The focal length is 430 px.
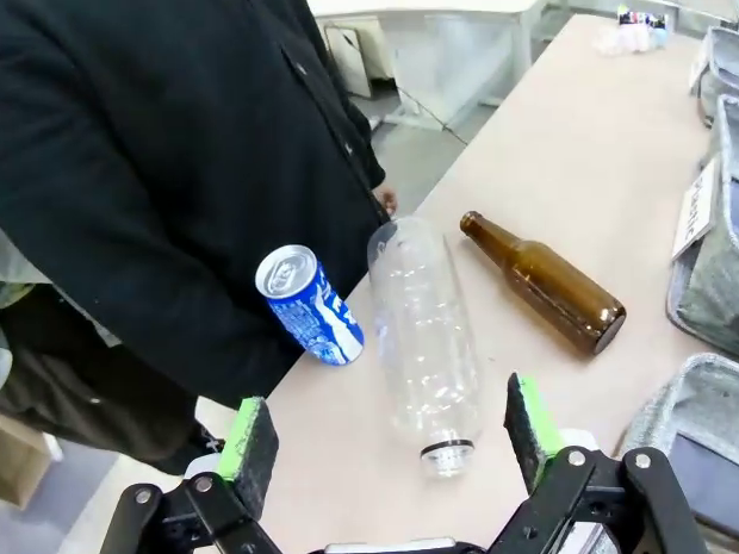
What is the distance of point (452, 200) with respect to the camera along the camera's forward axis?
20.18 inches

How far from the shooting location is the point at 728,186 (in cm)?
27.1

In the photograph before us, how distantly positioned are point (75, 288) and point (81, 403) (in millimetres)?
372

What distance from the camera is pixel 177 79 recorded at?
29.2 centimetres

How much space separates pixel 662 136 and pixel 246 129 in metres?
0.537

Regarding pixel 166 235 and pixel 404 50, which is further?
pixel 404 50

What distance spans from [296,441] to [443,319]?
0.586 feet

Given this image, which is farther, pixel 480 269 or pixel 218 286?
pixel 480 269

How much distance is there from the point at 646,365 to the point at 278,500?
35.2cm

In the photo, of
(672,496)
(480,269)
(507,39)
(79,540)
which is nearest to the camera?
(672,496)

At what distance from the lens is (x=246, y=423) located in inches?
4.76

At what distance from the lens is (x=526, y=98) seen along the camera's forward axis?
60.7 centimetres

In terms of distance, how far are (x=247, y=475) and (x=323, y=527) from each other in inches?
10.62

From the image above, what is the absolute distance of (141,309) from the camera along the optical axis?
334 millimetres

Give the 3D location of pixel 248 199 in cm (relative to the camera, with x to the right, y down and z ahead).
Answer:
(-11.1, -7.1, 38.2)

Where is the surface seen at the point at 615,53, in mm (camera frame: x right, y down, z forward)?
(463, -423, 645)

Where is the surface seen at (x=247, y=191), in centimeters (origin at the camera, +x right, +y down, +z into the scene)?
(-11.1, -7.8, 37.8)

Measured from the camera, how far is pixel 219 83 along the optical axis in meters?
0.321

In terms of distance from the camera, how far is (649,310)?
356 mm

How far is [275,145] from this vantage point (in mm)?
382

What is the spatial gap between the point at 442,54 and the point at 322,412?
183.3 cm

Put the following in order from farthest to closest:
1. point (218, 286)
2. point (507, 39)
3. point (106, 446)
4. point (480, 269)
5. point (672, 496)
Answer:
point (507, 39), point (106, 446), point (480, 269), point (218, 286), point (672, 496)

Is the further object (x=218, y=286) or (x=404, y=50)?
(x=404, y=50)
